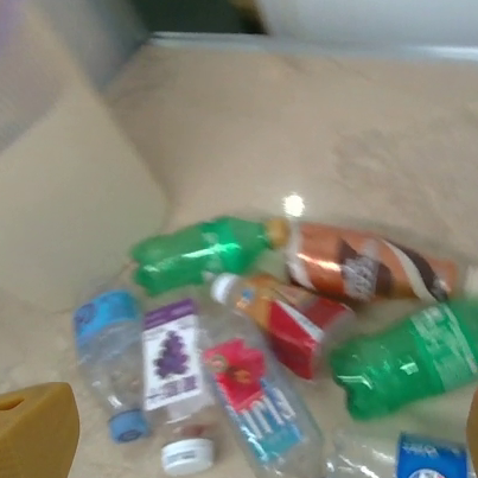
Nudging the green bottle at 450,343 so it sits further from the image's vertical centre line means moving it which way, left or right?
A: left
B: right
B

Is it wrong to say the blue-capped bottle at 109,319 isn't to the right of the green bottle at 450,343?
A: no
B: yes
A

If the image is read out row by row starting from the top, is the cap at 189,456 reached before the green bottle at 450,343?
A: no
B: yes
A

If a tool must reach the blue-capped bottle at 109,319 from the side facing the cap at 189,456, is that left or right, from the camera's view?
A: left
B: right
B

A snug case is made for the green bottle at 450,343 and another for the cap at 189,456. Which case should the gripper reach for to store the green bottle at 450,343, the smaller box or the bigger box?
A: the bigger box
B: the smaller box
A

If a report wrongly lists one of the green bottle at 450,343 or the cap at 189,456 as the smaller, which one does it list?
A: the green bottle
B: the cap
A

